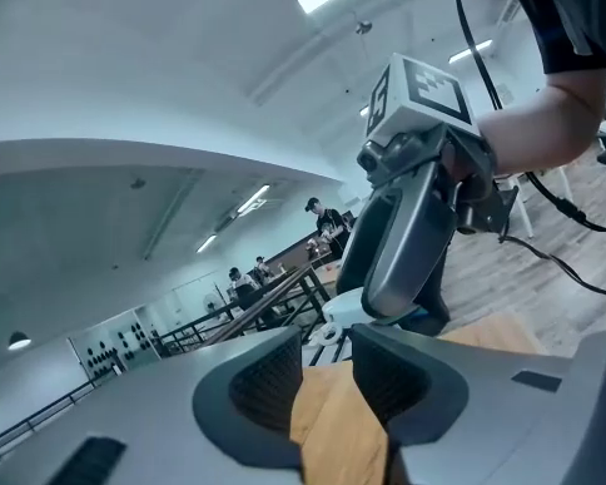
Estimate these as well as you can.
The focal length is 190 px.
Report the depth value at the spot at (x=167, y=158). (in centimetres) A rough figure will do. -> 111 centimetres
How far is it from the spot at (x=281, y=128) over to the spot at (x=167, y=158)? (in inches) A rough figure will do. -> 91 inches
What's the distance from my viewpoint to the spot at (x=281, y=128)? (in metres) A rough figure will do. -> 2.90 metres
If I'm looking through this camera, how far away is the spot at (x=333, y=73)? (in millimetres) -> 2588 millimetres
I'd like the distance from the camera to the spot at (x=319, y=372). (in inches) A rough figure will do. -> 23 inches
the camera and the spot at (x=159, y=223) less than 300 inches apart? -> yes
